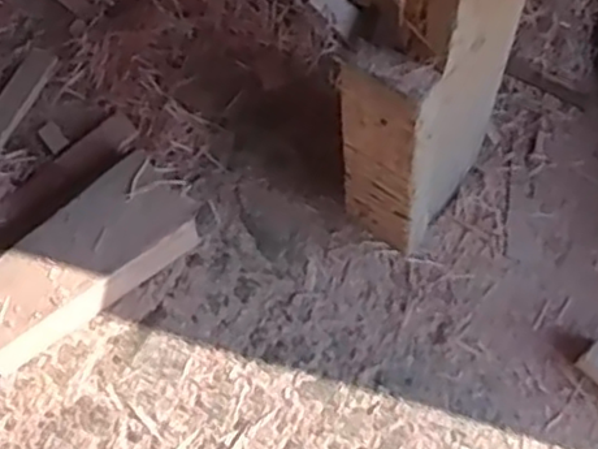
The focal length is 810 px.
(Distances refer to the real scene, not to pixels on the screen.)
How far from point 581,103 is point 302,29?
1.079 feet

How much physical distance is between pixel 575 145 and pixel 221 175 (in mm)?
393

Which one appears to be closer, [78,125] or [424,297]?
[424,297]

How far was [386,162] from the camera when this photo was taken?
27.18 inches

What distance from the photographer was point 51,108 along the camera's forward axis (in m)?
0.923

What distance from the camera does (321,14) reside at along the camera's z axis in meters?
0.928

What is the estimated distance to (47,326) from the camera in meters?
0.810

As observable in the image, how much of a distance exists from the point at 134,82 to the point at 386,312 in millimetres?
377

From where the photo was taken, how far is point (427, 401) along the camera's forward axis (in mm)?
793

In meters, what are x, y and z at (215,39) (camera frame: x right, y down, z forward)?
(-0.100, -0.218, 0.935)

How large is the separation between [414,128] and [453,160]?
15.4 centimetres

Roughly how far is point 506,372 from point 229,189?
1.103 ft

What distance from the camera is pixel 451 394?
2.610 ft

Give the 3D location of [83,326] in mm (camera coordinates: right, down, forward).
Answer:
(-220, 102, 814)

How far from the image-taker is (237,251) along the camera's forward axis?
854 mm

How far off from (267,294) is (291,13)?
33.1cm

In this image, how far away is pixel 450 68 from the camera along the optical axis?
23.80 inches

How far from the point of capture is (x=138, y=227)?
79.6 centimetres

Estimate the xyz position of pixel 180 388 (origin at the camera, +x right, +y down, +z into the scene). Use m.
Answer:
(-0.118, 0.159, 0.797)
